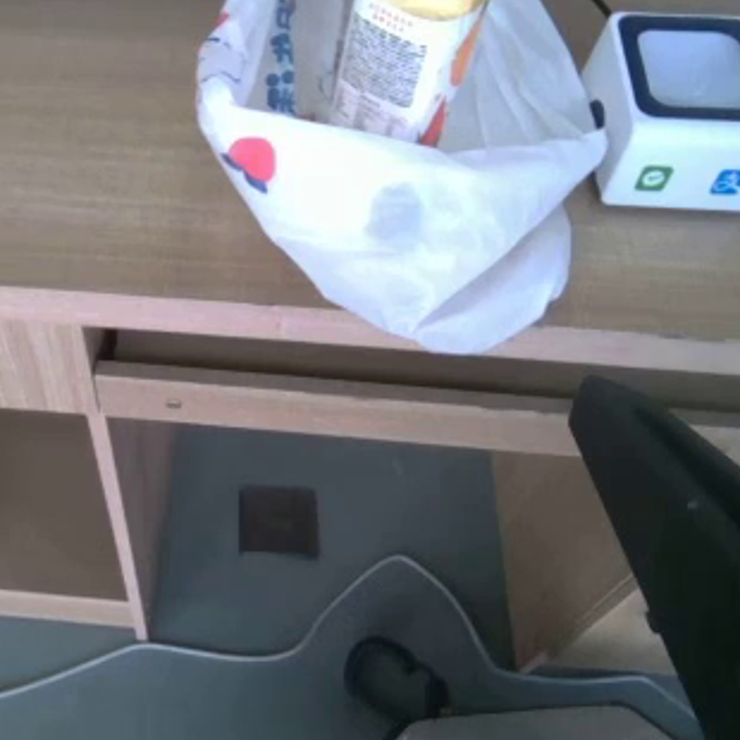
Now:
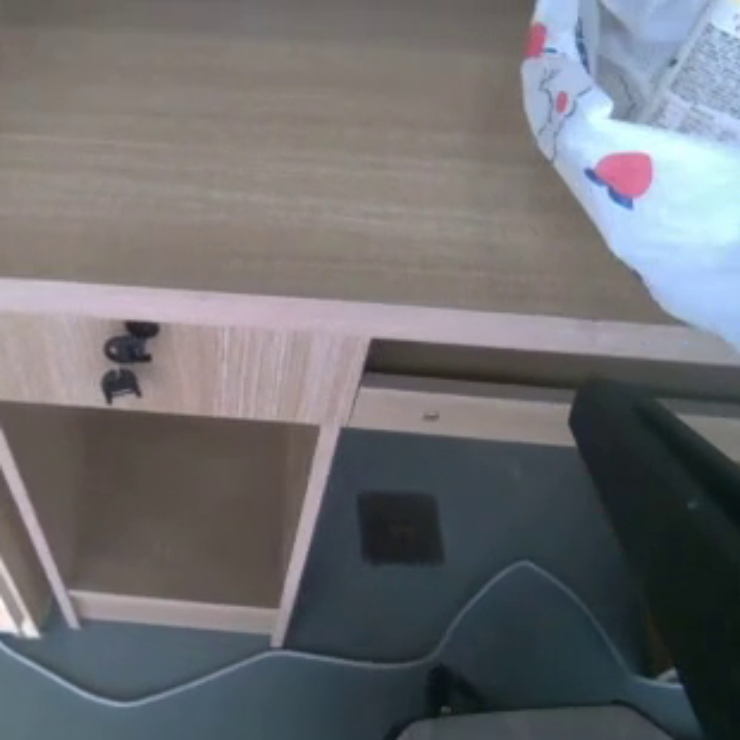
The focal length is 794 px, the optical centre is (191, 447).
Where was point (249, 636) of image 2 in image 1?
[114, 629]
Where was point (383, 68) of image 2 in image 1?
[136, 61]
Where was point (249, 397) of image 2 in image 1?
out of view
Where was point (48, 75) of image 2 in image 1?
out of view
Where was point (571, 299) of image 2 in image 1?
[253, 284]
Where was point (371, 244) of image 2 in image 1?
[70, 233]
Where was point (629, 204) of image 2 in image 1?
[263, 188]
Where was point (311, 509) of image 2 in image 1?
[114, 499]
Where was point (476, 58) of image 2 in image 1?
hidden
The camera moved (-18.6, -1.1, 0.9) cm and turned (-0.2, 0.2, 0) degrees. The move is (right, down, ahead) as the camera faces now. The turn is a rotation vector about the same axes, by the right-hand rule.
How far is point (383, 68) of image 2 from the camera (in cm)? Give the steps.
Match in image 1: (136, 61)
Lens distortion: small
Corrected for the turn = (136, 61) rotated by (0.2, -0.2, 0) degrees = (133, 57)
Disparity in x = 133 - 383 = -250 px
Pixels from centre = 133 - 191 = -58 px
Depth = (focal length * move right - pixels from centre * move ahead) / disparity = (794 * (-18.6) - (-58) * 0.9) / (-250) = (-14768.4 - (-52.2)) / (-250) = -14716.2 / (-250) = 58.9 cm
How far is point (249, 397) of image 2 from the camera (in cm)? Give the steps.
Match in image 1: out of view, so can't triangulate
Depth: about 56.4 cm
